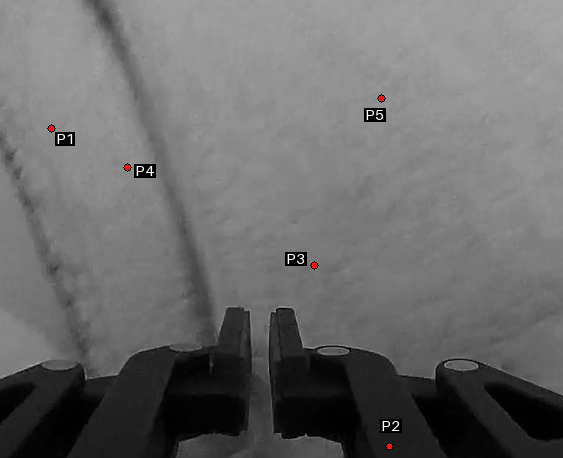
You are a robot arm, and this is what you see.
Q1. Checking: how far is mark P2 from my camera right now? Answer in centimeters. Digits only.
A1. 7.4

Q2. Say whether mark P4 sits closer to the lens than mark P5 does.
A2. yes

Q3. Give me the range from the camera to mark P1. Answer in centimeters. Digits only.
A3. 20.6

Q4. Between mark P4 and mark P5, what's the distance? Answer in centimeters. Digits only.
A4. 10.8

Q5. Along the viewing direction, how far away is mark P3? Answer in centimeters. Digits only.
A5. 20.1

